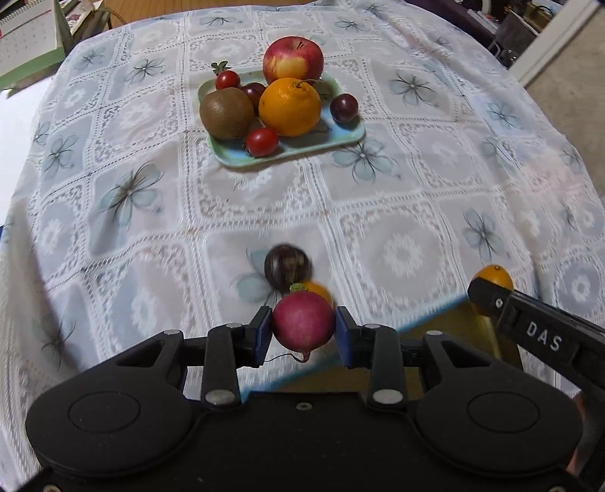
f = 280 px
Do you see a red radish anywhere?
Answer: Yes.
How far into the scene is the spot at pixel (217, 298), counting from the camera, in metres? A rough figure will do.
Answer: 0.22
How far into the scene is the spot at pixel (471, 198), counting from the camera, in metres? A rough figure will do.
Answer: 0.33
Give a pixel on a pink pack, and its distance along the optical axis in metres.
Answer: Not found.
